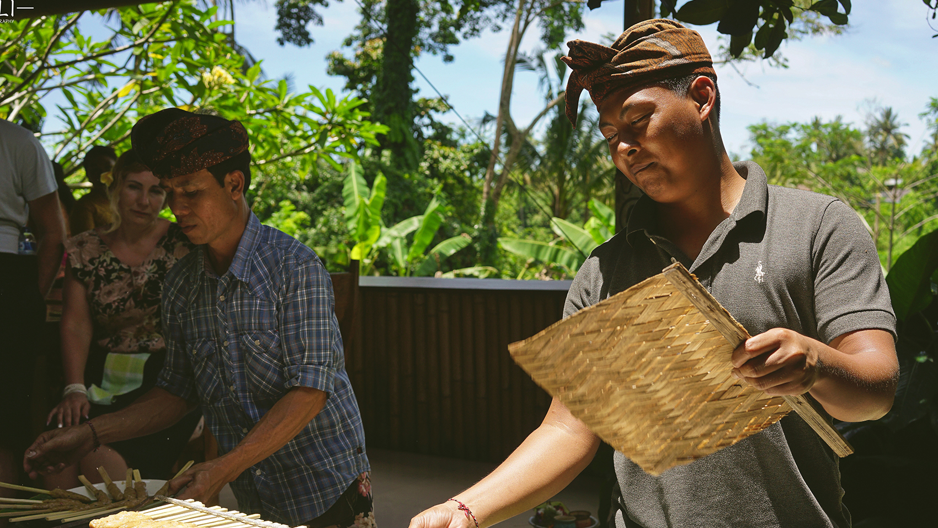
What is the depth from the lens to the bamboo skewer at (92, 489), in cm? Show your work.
Edges: (78, 477), (110, 502)
Actual size parallel to the image plane ≈ 10.2 cm
Size in the image = √((110 - 78)² + (502 - 477)²) = 41 px
Focal length ≈ 850 px
Depth = focal length × actual size / size in the image = 850 × 10.2 / 41 = 211.5 cm
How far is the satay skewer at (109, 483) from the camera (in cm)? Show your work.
Edges: (99, 466), (120, 500)
Actual size parallel to the image plane ≈ 10.0 cm
Size in the image = √((120 - 99)² + (500 - 466)²) = 40 px
Depth = focal length × actual size / size in the image = 850 × 10.0 / 40 = 212.5 cm
